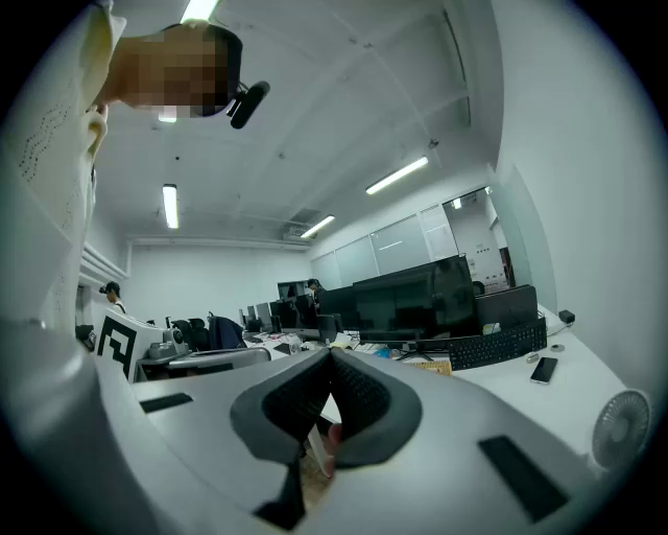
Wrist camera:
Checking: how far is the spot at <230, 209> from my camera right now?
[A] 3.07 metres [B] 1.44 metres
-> [A] 3.07 metres
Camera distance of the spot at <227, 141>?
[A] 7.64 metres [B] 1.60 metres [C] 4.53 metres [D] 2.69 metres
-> [B] 1.60 metres
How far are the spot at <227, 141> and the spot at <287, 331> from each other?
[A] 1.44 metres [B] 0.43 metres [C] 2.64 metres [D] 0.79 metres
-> [C] 2.64 metres
